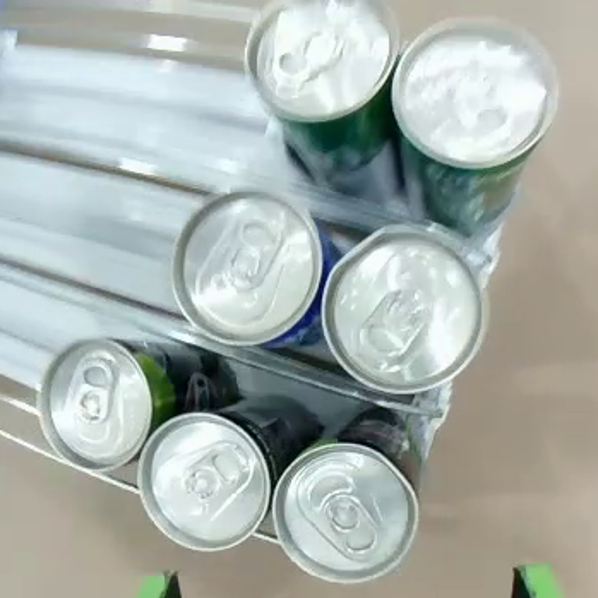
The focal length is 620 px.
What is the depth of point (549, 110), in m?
0.18
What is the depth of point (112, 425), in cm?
22.8
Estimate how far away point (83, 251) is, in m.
0.35
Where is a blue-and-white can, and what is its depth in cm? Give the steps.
Pixel: (256, 259)
Edge pixels: (237, 345), (269, 194)
Size in the image = sqrt((269 - 237)**2 + (345 - 194)**2) = 154 px
Actual size ~ 5.1 cm
Distance from the camera = focal length * actual size / size in the image = 620 * 5.1 / 154 = 20.5 cm
